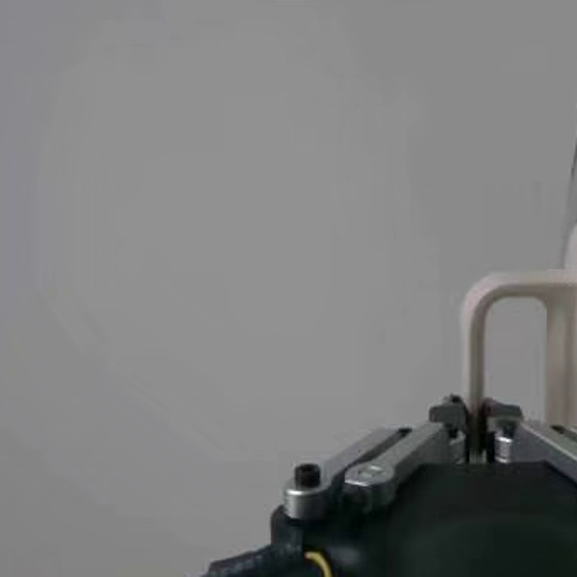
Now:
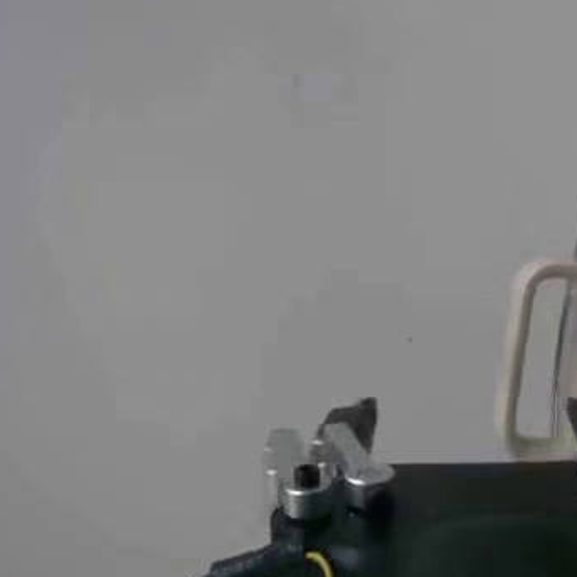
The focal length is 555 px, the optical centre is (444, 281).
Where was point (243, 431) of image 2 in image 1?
[368, 294]
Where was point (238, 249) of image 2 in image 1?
[357, 101]
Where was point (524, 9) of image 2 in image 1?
out of view
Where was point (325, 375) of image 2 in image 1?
[450, 233]
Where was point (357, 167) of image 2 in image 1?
[481, 1]
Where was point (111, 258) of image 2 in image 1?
[231, 117]
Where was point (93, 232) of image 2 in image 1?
[212, 92]
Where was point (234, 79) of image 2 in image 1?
out of view
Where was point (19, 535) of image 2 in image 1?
[162, 399]
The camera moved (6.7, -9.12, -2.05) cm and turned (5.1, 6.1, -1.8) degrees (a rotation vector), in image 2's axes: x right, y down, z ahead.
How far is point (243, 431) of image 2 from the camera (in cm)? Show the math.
Same point in image 1: (368, 294)
Lens distortion: small
Without the rotation = (368, 294) rotated by (-5.1, -6.1, 1.8) degrees = (305, 341)
Shift in y = 341 − 431 = -90 px
Pixels from centre = 341 − 281 = 60 px
Depth = (focal length × move down − pixels from centre × move ahead) ÷ shift = (555 × (-9.12) − 60 × (-2.05)) ÷ (-90) = (-5061.6 − (-123)) ÷ (-90) = -4938.6 ÷ (-90) = 54.9 cm
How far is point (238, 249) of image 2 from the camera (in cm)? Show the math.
Same point in image 1: (357, 101)
Lens distortion: small
Without the rotation = (357, 101) rotated by (-5.1, -6.1, 1.8) degrees = (303, 147)
Shift in y = 147 − 249 = -102 px
Pixels from centre = 147 − 281 = -134 px
Depth = (focal length × move down − pixels from centre × move ahead) ÷ shift = (555 × (-9.12) − (-134) × (-2.05)) ÷ (-102) = (-5061.6 − 274.7) ÷ (-102) = -5336.3 ÷ (-102) = 52.3 cm
